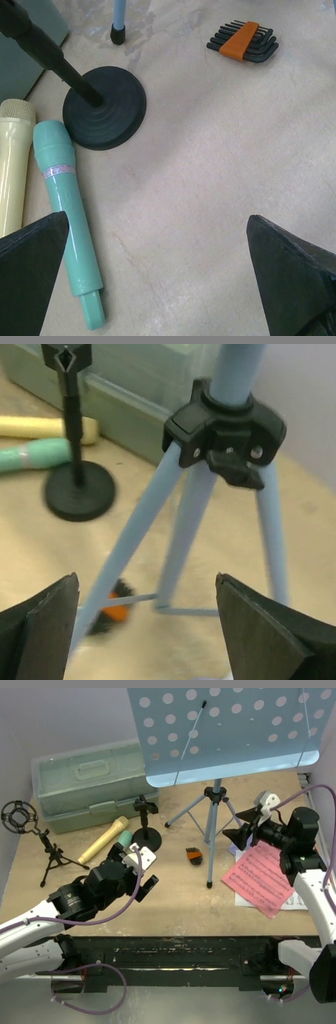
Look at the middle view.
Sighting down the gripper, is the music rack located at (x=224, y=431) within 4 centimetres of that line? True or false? false
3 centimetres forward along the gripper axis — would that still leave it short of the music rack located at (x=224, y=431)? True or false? true
